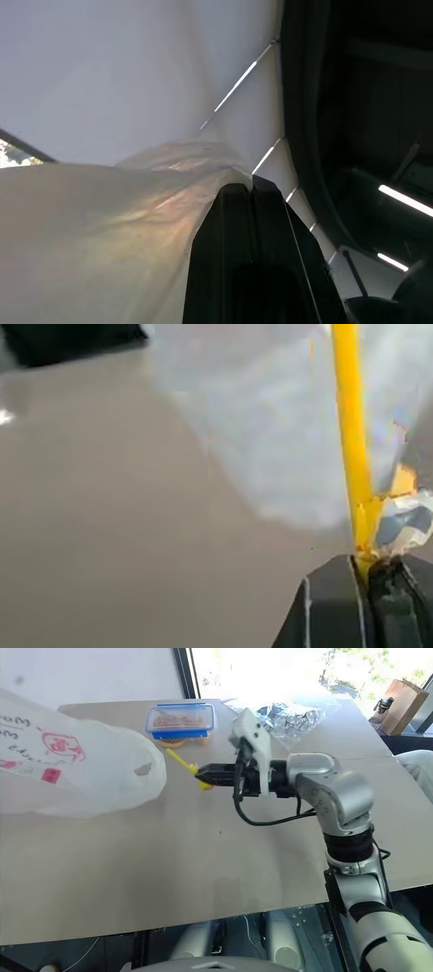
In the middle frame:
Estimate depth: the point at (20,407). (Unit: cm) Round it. ~65cm.
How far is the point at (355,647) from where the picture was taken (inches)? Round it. ~3in.
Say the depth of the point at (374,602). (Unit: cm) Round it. ~8cm.
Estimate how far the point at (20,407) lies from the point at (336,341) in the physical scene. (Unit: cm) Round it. ~58cm.
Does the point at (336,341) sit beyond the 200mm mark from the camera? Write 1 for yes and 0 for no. 0
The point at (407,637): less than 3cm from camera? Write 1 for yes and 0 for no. 0
